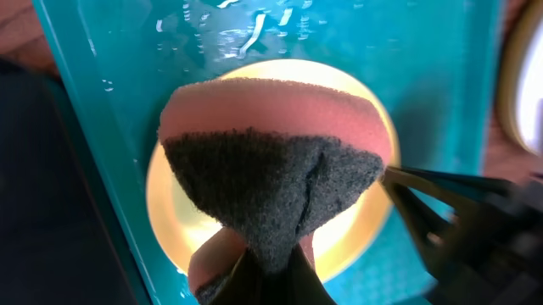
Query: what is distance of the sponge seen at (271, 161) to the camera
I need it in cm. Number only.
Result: 6.4
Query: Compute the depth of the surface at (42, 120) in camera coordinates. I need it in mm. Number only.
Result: 165
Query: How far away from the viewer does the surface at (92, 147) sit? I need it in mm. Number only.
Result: 164
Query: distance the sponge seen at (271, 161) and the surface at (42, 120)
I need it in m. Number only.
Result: 0.173
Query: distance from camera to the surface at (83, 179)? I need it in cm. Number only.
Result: 18.2
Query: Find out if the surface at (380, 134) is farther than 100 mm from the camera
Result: No.
